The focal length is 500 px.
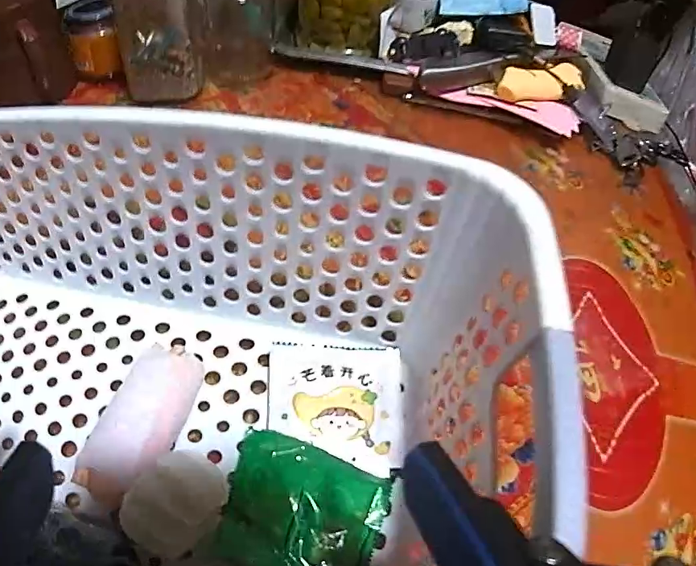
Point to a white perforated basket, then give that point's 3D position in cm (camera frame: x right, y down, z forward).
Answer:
(203, 125), at (-5.2, -6.0, 17.3)

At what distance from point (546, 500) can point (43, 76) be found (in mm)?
448

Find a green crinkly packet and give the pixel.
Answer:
(303,519)

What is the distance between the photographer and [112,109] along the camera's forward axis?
17.3cm

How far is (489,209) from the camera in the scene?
0.176 meters

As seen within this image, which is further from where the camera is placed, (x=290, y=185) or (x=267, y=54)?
(x=267, y=54)

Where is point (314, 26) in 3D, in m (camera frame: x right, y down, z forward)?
(-0.020, -0.241, 0.422)

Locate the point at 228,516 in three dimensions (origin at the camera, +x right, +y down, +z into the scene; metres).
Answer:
(-0.046, 0.096, 0.183)

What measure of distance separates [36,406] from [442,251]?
0.672ft

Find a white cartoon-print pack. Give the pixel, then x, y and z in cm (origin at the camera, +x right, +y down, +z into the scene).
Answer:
(335, 398), at (-0.5, 5.4, 22.7)

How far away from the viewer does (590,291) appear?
0.317 m

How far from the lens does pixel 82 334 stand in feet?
0.760

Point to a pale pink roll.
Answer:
[146,419]

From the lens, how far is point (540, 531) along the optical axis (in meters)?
0.104

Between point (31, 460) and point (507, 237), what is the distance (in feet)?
0.519

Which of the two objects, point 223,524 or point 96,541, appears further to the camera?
point 223,524

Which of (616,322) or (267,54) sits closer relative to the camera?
(616,322)

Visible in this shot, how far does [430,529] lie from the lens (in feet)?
0.325

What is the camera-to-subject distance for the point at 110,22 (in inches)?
14.00

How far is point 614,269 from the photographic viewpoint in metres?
0.335

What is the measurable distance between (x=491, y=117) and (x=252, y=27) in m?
0.223
